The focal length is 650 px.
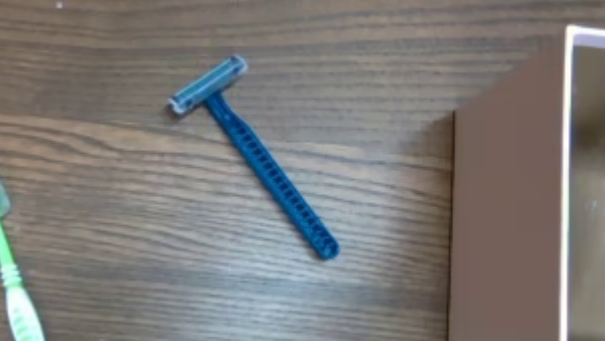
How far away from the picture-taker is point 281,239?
33.5 centimetres

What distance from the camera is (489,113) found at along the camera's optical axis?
329 millimetres

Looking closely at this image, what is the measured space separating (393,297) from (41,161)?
19.3cm

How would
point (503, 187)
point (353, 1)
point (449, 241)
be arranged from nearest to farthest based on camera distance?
point (503, 187)
point (449, 241)
point (353, 1)

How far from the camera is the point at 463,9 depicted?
0.389 metres

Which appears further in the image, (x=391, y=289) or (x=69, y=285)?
(x=391, y=289)

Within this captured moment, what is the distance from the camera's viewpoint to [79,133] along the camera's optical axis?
1.071ft

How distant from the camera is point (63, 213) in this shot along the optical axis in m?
0.315

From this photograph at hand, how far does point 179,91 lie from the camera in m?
0.329

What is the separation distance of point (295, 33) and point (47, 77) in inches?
5.27

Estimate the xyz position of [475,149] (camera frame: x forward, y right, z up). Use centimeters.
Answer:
(33.9, 8.5, 1.0)

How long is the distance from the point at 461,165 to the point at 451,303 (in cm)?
7.2

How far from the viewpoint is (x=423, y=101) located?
37.0cm

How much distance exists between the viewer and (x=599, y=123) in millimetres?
373

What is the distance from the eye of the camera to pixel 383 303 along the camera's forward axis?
337mm

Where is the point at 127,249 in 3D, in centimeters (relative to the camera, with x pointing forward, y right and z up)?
(31.7, -8.8, -3.9)

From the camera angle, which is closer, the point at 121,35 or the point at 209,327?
the point at 209,327

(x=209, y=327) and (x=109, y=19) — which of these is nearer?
(x=209, y=327)

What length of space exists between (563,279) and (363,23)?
18.5cm

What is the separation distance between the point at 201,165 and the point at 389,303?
0.396ft

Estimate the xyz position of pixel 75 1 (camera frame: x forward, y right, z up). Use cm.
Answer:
(34.4, -12.0, 8.9)

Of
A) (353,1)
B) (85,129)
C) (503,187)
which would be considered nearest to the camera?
(503,187)

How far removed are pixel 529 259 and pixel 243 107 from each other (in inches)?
6.32
